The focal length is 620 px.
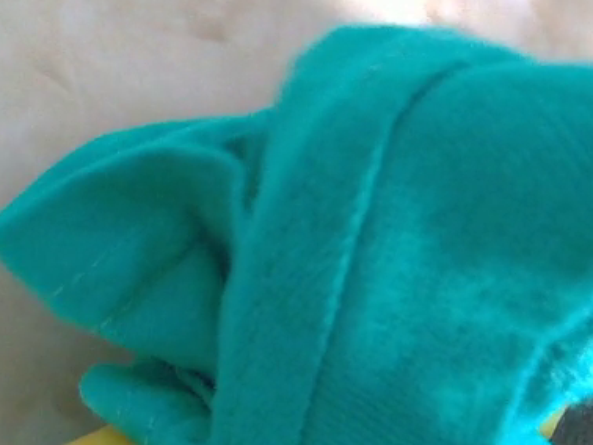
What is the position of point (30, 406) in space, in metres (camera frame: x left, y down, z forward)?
(0.046, 0.032, 0.103)

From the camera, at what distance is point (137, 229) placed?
80mm

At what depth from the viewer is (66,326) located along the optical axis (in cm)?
10.7

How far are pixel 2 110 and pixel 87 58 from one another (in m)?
0.018

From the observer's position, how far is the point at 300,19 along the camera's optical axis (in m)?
0.142

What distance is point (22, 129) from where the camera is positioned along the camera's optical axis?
97 millimetres

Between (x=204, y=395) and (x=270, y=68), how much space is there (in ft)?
0.265

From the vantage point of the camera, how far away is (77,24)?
0.333ft

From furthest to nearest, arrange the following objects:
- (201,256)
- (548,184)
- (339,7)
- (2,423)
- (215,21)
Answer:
(339,7), (215,21), (2,423), (201,256), (548,184)

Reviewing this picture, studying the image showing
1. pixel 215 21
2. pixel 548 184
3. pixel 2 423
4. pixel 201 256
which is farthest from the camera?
pixel 215 21

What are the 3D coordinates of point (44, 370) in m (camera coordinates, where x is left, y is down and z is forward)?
(0.044, 0.026, 0.104)

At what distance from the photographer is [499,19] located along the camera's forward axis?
0.705 ft

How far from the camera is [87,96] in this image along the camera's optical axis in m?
0.105

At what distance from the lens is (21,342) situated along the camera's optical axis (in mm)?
101

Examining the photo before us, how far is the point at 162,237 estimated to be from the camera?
0.080 metres

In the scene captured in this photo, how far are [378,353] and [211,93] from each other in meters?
0.085

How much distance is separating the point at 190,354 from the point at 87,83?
0.053m

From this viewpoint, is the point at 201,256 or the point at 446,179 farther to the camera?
the point at 201,256

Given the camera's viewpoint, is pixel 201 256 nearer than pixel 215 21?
Yes

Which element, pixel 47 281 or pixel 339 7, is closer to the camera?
pixel 47 281

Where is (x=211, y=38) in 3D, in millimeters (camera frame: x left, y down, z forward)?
(17, -38, 124)
